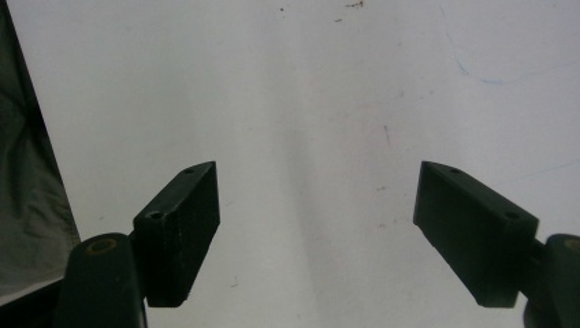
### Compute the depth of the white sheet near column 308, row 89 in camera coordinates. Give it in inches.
8.4 in.

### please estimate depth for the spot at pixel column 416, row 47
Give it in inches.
8.4 in.

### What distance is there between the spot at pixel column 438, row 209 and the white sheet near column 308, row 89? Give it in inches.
5.6 in.

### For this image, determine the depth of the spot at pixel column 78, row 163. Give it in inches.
8.4 in.

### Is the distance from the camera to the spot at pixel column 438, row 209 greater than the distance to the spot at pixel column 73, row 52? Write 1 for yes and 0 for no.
0

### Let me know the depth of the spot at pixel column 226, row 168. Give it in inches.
8.5 in.

